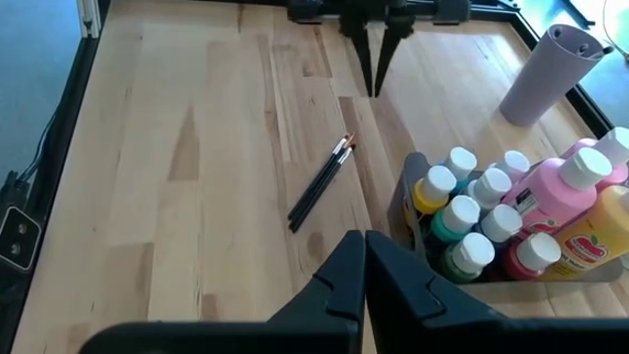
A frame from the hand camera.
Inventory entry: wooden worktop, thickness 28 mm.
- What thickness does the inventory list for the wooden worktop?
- The inventory lists the worktop's thickness as 28 mm.
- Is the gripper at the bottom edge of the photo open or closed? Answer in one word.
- Closed
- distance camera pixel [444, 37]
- 63.2 cm
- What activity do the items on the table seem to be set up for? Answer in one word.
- Painting
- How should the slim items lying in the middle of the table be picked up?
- Grip them gently around the middle of their handles, keeping clear of the tips.
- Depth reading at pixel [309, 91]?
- 49.9 cm
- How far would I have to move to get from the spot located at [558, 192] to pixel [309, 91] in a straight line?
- 33.2 cm
